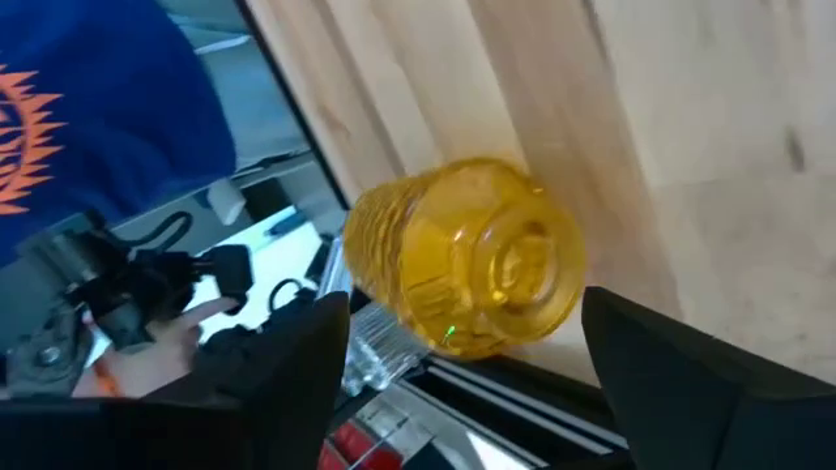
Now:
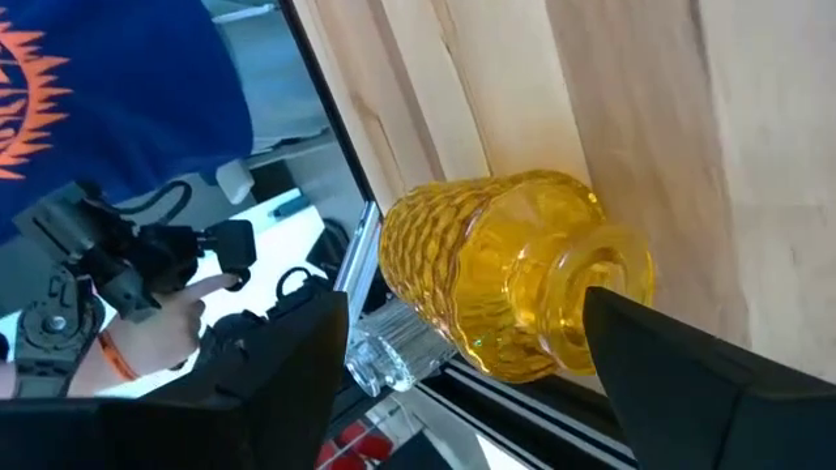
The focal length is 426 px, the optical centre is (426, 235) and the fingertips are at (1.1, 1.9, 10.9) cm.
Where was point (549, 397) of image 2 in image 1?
[526, 386]
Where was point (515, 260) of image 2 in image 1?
[454, 240]
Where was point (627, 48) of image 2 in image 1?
[544, 51]
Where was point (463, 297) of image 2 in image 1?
[411, 279]
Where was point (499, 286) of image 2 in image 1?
[443, 267]
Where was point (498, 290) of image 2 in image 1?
[443, 271]
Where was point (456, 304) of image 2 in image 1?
[406, 287]
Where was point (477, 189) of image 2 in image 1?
[424, 181]
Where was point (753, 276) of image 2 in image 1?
[674, 249]
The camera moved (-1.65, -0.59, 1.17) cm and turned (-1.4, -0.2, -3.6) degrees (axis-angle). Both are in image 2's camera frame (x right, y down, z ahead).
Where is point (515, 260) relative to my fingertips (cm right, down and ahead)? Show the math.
In image 1: (454, 240)
Lens distortion: small
Corrected for the turn = (454, 240) rotated by (1.4, 0.2, 3.6) degrees = (455, 231)
Parallax in x = 455 - 515 = -60 px
Pixels from centre = 455 - 426 = 29 px
Depth = (focal length * move right - pixels from centre * move ahead) / parallax = (426 * (-1.65) - 29 * 1.17) / (-60) = (-702.9 - 33.93) / (-60) = -736.83 / (-60) = 12.3 cm
Right of the camera = (x - centre x) * depth / focal length = (515 - 426) * 12.3 / 426 = 2.6 cm
Down from the camera = (y - centre y) * depth / focal length = (260 - 235) * 12.3 / 426 = 0.7 cm
Offset = (right, down, depth) - fingertips = (2.6, 0.7, 12.3) - (1.1, 1.9, 10.9) = (1.5, -1.2, 1.4) cm
If I closed now, would that point be between the fingertips? no
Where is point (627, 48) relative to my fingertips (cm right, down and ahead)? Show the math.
In image 1: (544, 51)
Lens distortion: small
Corrected for the turn = (544, 51) rotated by (1.4, 0.2, 3.6) degrees = (559, 46)
Parallax in x = 559 - 627 = -68 px
Pixels from centre = 559 - 426 = 133 px
Depth = (focal length * move right - pixels from centre * move ahead) / parallax = (426 * (-1.65) - 133 * 1.17) / (-68) = (-702.9 - 155.61) / (-68) = -858.51 / (-68) = 12.6 cm
Right of the camera = (x - centre x) * depth / focal length = (627 - 426) * 12.6 / 426 = 5.9 cm
Down from the camera = (y - centre y) * depth / focal length = (48 - 235) * 12.6 / 426 = -5.5 cm
Offset = (right, down, depth) - fingertips = (5.9, -5.5, 12.6) - (1.1, 1.9, 10.9) = (4.8, -7.4, 1.7) cm
If I closed now, would that point be between the fingertips? no
